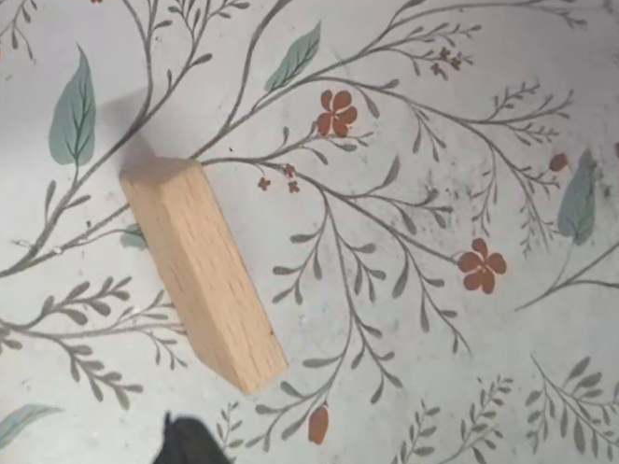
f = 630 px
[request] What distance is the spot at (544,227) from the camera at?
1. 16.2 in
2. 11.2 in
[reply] 2. 11.2 in
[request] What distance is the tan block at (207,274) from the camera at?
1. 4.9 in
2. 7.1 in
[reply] 2. 7.1 in
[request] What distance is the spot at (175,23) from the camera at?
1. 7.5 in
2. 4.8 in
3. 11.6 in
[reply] 1. 7.5 in
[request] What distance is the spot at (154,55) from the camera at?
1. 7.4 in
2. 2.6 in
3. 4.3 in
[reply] 1. 7.4 in
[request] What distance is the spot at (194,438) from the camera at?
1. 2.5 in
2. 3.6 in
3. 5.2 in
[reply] 2. 3.6 in
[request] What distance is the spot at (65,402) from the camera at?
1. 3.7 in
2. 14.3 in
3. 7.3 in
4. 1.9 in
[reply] 3. 7.3 in
